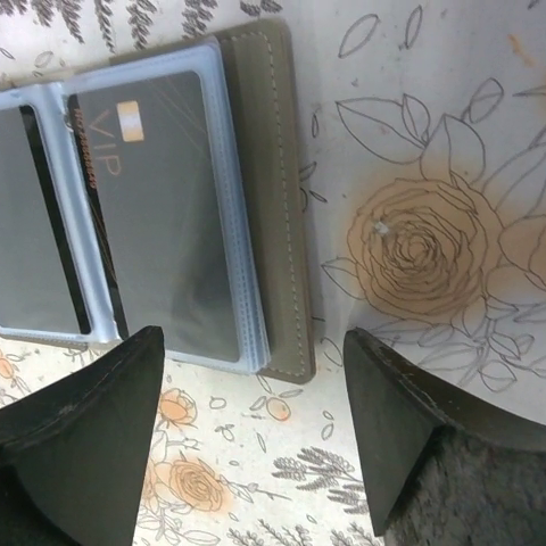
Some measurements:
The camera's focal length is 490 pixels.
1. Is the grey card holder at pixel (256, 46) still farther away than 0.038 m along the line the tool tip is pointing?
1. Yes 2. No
1
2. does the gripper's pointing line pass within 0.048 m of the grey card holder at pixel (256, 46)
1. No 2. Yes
1
